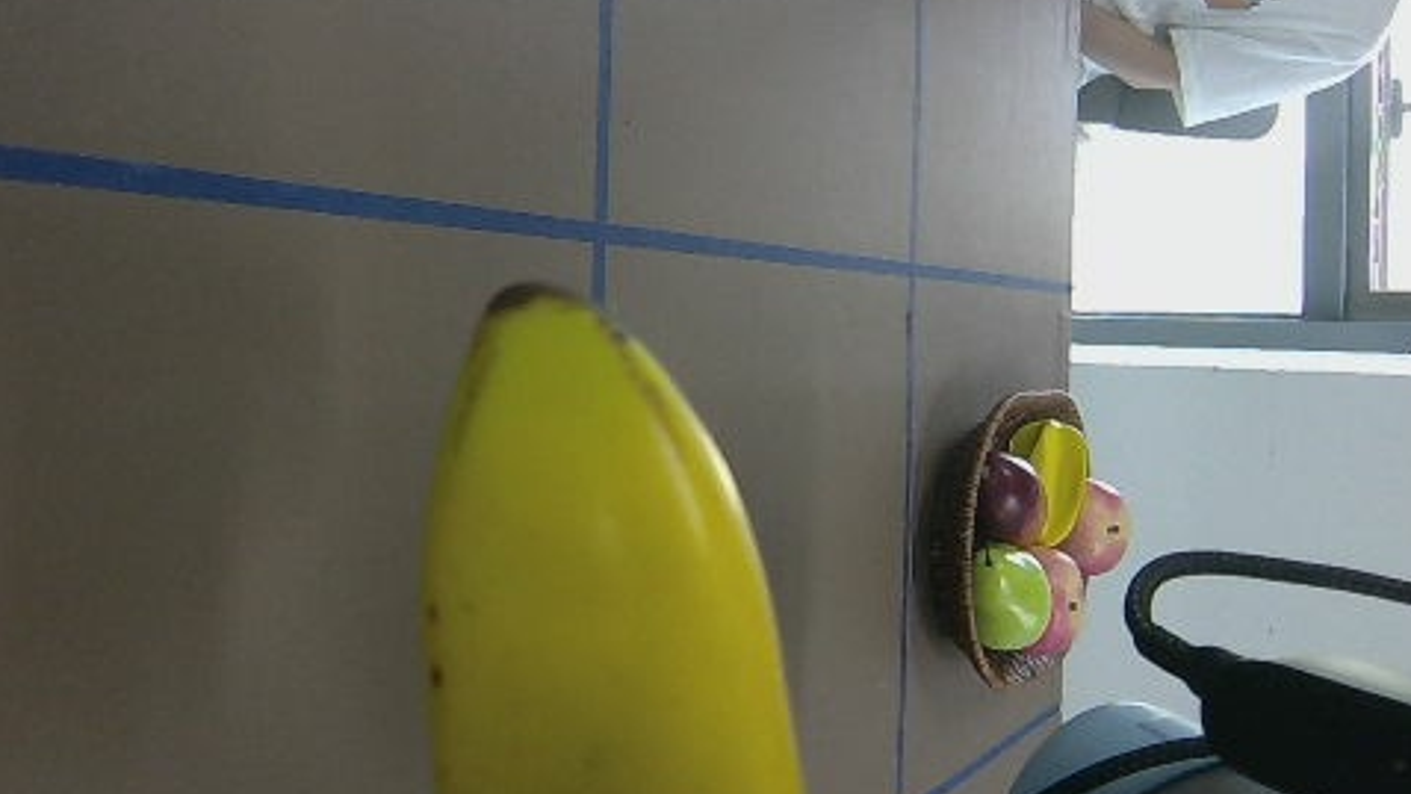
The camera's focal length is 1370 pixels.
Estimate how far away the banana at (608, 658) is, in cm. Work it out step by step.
Physical size ≈ 3.3 cm
Endpoints: (433, 676), (774, 642)
Apparent size = sqrt((774 - 433)^2 + (676 - 642)^2) = 343 px
Depth = focal length * physical size / apparent size = 1370 * 3.3 / 343 = 13.2 cm
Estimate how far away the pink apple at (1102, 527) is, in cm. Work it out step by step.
Physical size ≈ 7.6 cm
Endpoints: (1083, 573), (1118, 492)
Apparent size = sqrt((1118 - 1083)^2 + (573 - 492)^2) = 88 px
Depth = focal length * physical size / apparent size = 1370 * 7.6 / 88 = 118.3 cm
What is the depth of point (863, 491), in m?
0.923
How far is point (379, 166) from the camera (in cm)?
54.1
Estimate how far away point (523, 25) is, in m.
0.613
